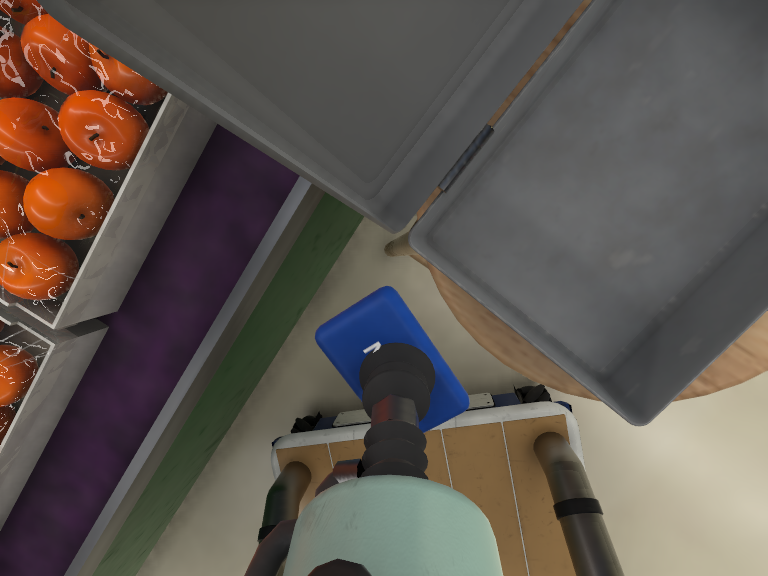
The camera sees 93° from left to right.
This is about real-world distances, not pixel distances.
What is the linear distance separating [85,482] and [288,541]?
49.5cm

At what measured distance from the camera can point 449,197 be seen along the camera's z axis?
224mm

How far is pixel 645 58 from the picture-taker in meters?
0.224

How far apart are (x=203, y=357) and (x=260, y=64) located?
0.310m

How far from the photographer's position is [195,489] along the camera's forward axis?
0.829 m

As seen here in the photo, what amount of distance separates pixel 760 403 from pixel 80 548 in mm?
1031

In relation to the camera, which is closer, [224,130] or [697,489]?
[224,130]

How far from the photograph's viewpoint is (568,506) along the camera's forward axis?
46.4 cm

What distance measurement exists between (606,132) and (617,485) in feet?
2.417

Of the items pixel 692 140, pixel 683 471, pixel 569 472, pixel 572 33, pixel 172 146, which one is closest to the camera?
pixel 572 33

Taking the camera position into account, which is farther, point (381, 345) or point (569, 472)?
point (569, 472)

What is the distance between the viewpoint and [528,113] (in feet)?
0.771

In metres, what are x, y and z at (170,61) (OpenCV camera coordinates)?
(-0.048, -0.051, 0.083)

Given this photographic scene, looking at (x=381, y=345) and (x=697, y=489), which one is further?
(x=697, y=489)

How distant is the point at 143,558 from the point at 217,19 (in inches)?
42.99

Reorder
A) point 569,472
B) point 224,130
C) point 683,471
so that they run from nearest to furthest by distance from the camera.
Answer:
1. point 224,130
2. point 569,472
3. point 683,471

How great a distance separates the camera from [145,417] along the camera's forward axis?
1.310 ft

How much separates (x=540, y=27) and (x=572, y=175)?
9.0 centimetres

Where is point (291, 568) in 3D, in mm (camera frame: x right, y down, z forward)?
(-15, 46, 60)

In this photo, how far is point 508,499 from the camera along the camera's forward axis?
589 millimetres

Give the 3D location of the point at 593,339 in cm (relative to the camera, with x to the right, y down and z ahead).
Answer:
(14.0, 3.4, 24.6)

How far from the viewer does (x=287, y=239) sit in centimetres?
35.7

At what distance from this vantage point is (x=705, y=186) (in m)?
0.227
